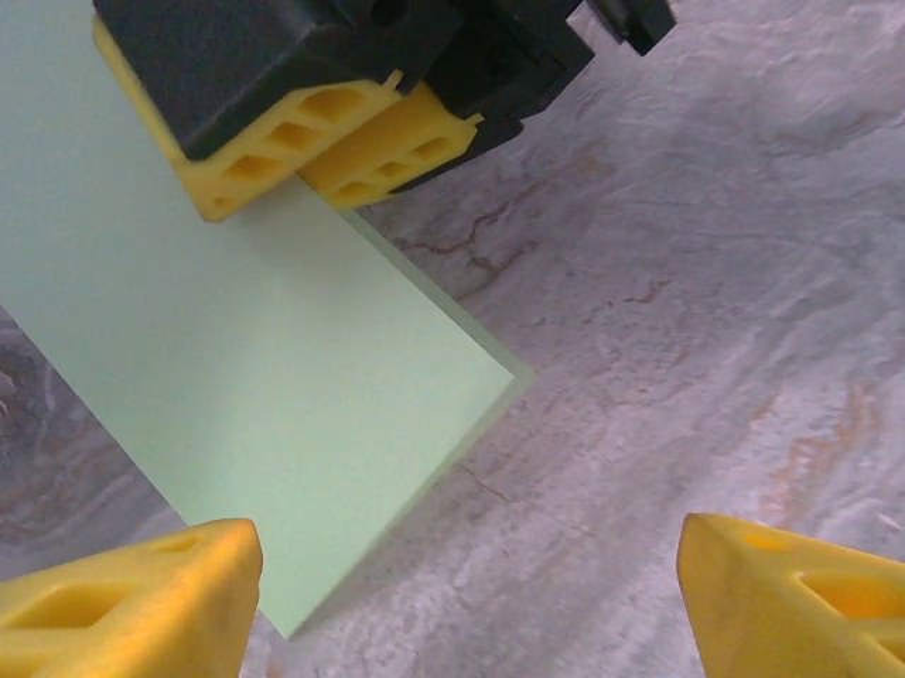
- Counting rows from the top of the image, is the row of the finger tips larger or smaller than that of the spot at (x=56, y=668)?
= smaller
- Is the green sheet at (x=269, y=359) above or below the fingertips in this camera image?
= above
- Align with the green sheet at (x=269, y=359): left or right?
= left
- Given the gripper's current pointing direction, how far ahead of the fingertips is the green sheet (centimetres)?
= 5
